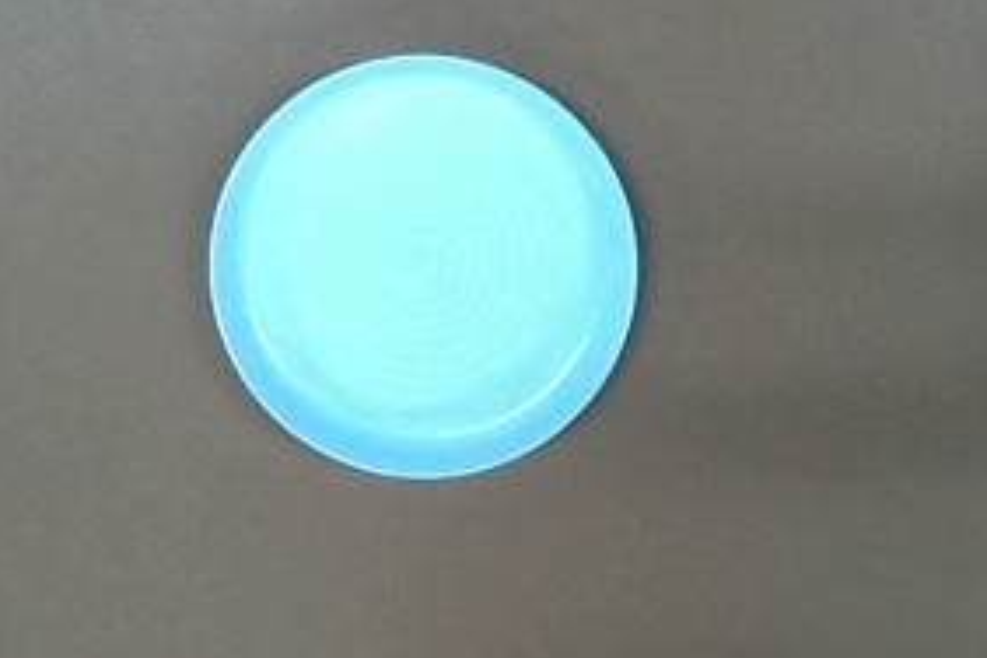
- Do you know how wide the light blue plate at x=428, y=257 is? Round it. Say it as you would aloud.
- Eighteen centimetres.
